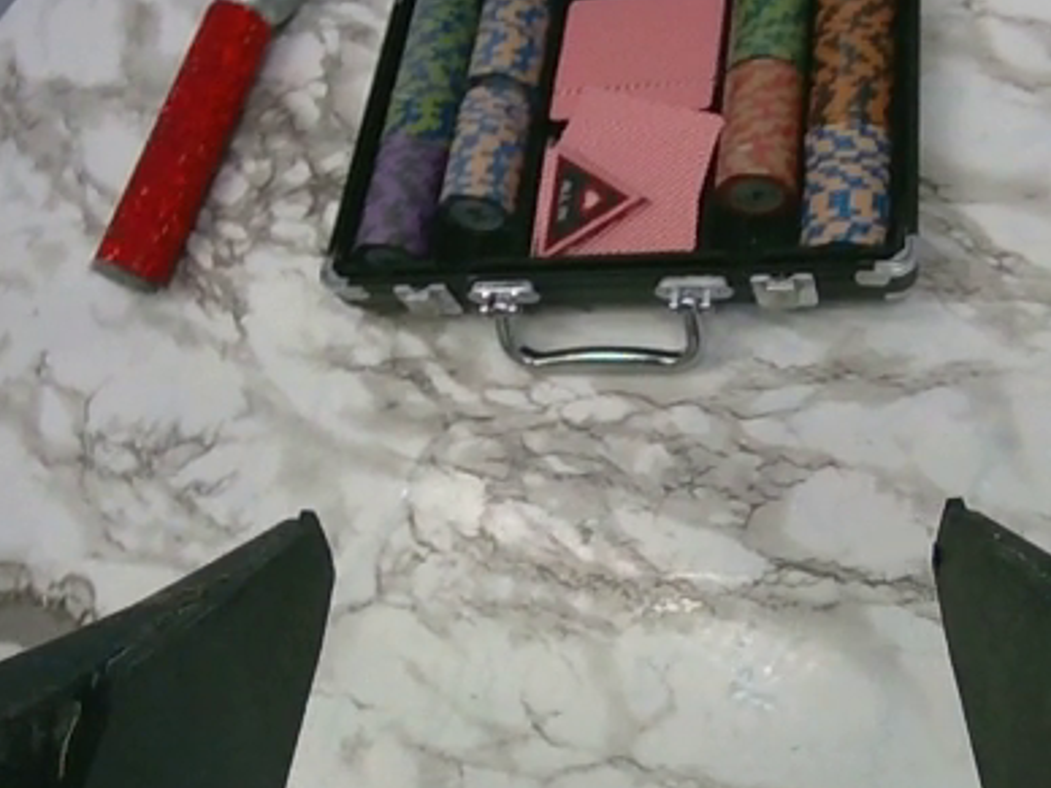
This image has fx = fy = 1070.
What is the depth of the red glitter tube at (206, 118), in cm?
60.1
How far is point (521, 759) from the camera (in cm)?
45.9
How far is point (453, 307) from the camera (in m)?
0.54
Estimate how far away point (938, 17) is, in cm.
56.3
